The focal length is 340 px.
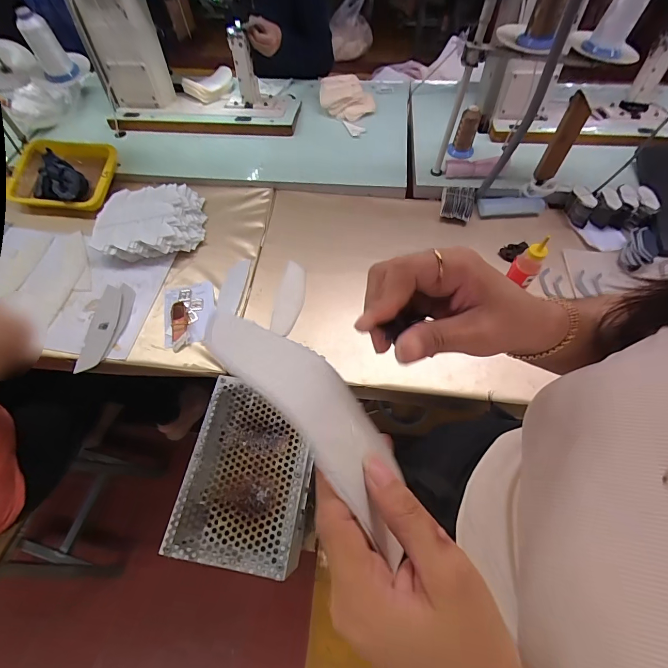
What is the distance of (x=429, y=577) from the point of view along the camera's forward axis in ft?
0.48

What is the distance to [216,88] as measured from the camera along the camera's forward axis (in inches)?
42.02

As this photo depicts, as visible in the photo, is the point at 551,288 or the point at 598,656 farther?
the point at 551,288

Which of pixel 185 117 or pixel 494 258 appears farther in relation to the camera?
pixel 185 117

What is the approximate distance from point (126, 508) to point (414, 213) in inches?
55.53

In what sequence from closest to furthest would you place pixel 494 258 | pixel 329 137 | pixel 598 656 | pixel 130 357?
pixel 598 656 < pixel 130 357 < pixel 494 258 < pixel 329 137

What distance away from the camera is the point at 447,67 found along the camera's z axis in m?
1.08

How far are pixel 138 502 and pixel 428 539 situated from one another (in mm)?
1478

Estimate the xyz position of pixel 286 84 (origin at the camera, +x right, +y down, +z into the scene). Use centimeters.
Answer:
(-14.8, -78.2, 108.3)

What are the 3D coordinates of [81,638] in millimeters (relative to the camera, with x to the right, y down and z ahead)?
(-772, 932, 1054)

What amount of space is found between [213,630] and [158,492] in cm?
50.2

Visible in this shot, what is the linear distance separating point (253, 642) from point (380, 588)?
127.5 centimetres

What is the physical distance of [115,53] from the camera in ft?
3.03

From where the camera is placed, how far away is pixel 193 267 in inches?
30.80

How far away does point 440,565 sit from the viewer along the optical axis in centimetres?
14.7

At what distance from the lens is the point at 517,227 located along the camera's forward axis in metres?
0.84

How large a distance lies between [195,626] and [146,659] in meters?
0.15

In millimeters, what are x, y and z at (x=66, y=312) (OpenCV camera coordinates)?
(-568, -47, 733)

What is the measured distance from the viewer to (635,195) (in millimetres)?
800

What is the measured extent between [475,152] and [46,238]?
109.8 cm

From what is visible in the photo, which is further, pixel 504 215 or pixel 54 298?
pixel 504 215

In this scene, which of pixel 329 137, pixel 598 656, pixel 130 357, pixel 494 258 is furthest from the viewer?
pixel 329 137

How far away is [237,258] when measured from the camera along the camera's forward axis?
0.80m
